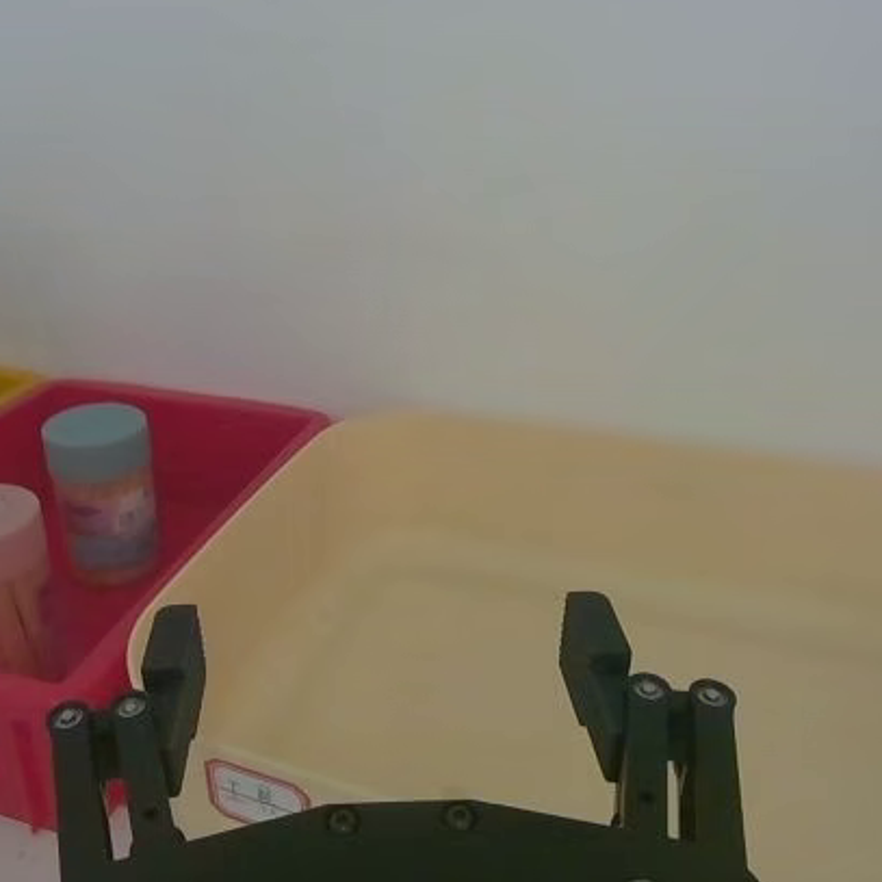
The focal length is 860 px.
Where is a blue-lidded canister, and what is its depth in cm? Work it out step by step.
Location: (96, 443)
Edges: (91, 406), (120, 581)
Size in the image = √((120 − 91)² + (581 − 406)²) = 177 px
Real size ≈ 8.7 cm
Depth = focal length × real size ÷ size in the image = 860 × 8.7 ÷ 177 = 42.3 cm
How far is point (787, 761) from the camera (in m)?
0.325
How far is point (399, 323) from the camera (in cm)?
43.0
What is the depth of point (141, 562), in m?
0.421
